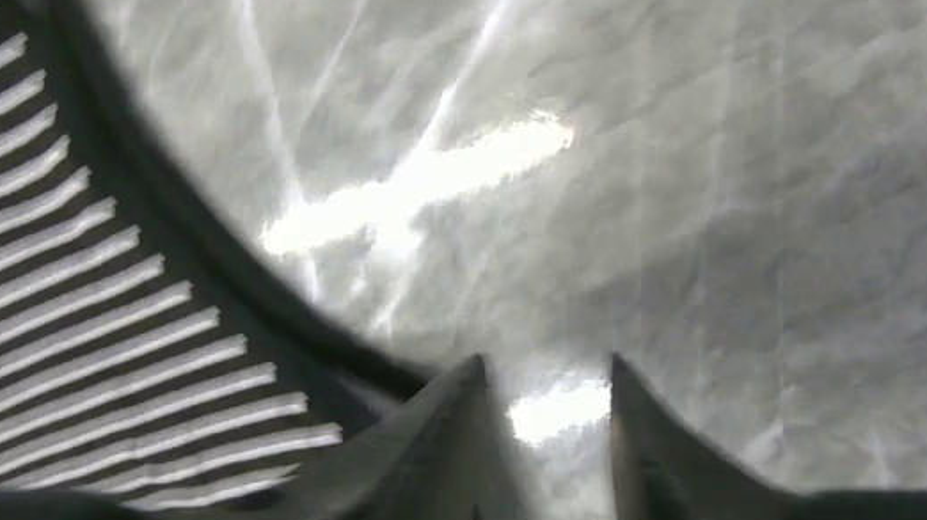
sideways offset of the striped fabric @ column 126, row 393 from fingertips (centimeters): left 12.9
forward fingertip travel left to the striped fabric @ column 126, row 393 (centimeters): 2.7
